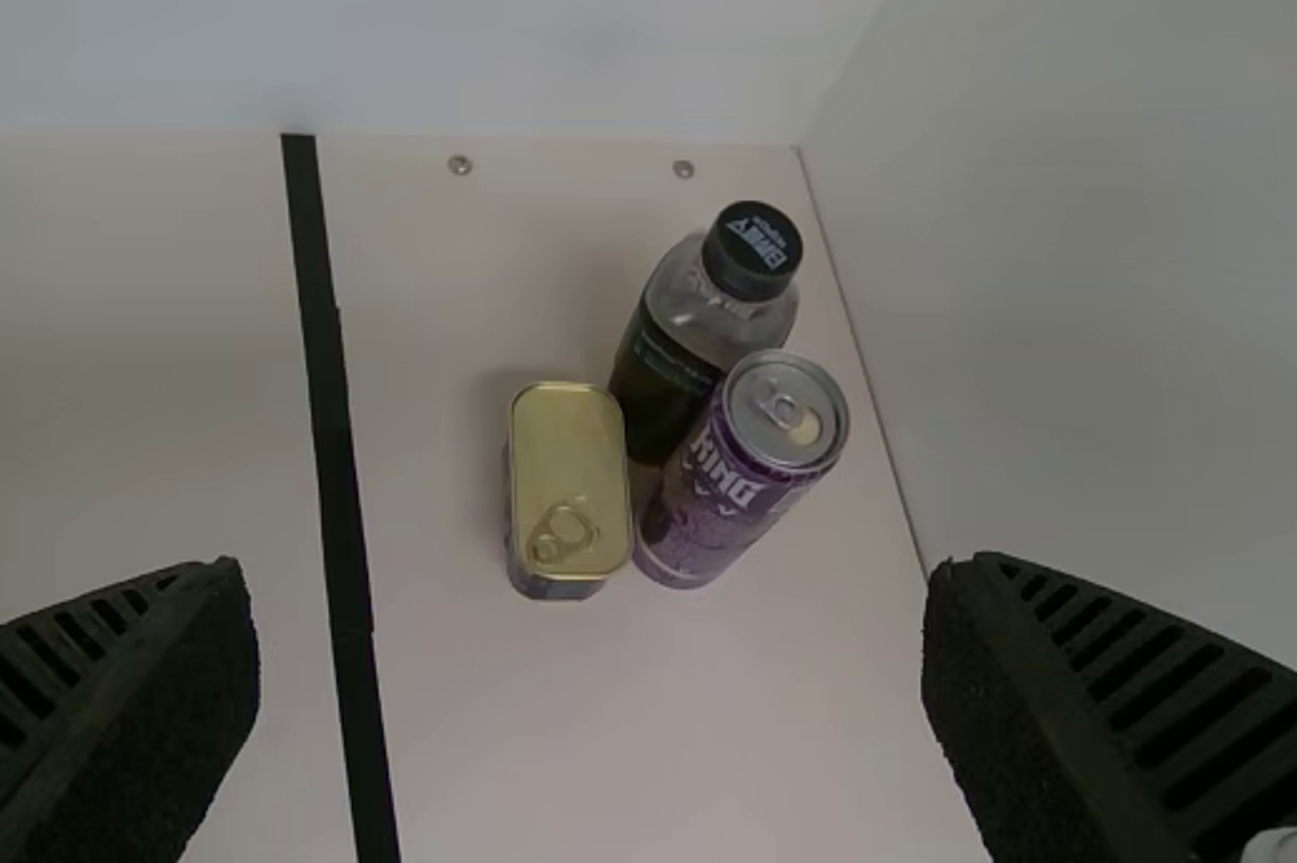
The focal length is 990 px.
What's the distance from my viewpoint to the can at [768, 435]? approximately 388 millimeters
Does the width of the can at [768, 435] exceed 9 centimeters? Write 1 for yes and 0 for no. 0
